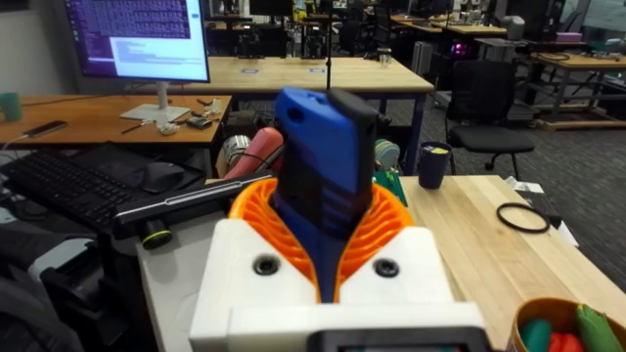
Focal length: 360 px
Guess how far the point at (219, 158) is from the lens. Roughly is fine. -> approx. 50in
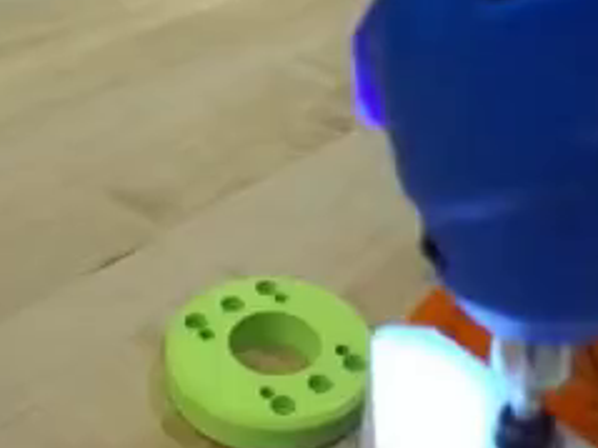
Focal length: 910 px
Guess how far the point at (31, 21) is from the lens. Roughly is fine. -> approx. 23in
